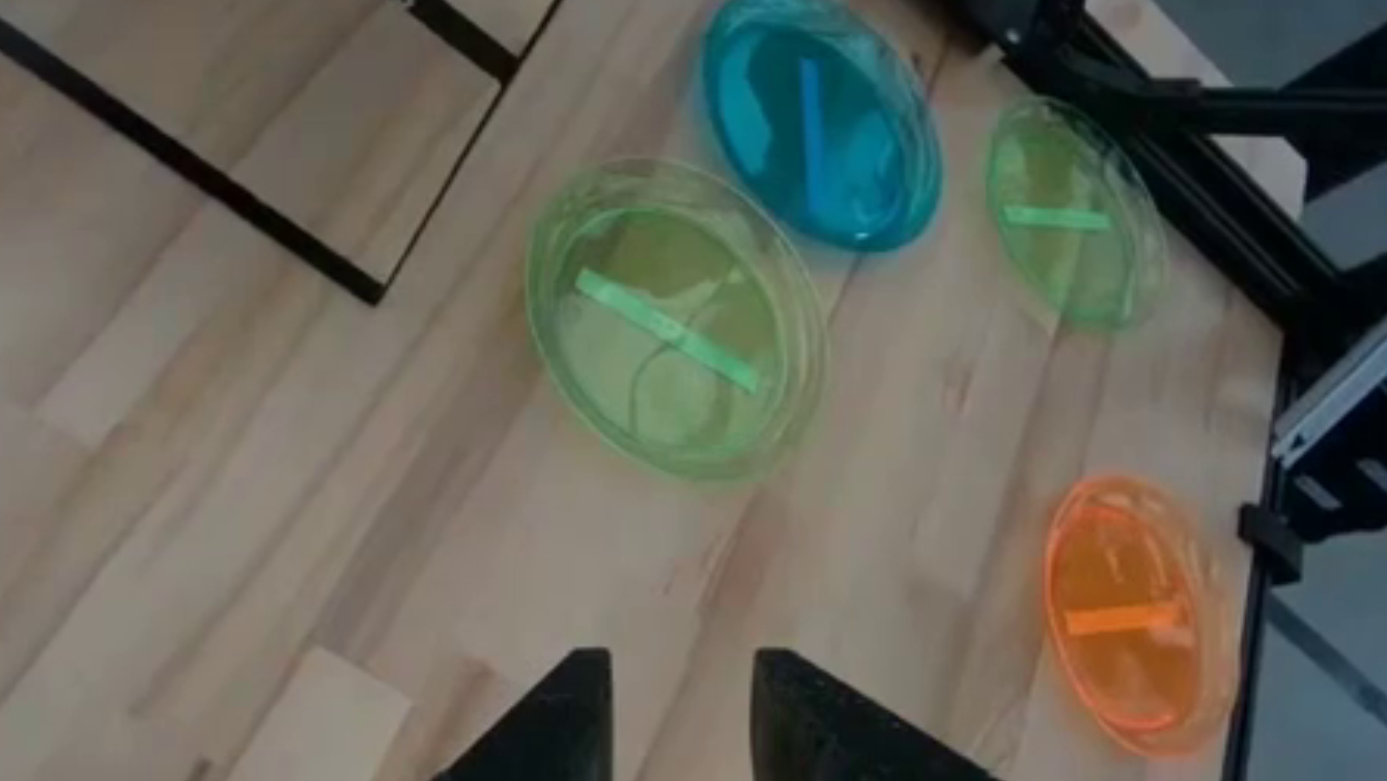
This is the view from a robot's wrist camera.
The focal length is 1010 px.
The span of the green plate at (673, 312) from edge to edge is 15.6 centimeters.
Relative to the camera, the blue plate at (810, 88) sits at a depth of 54.1 centimeters.
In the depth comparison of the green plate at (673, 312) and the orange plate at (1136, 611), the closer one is the green plate.
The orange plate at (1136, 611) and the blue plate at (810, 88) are 34.1 centimeters apart.
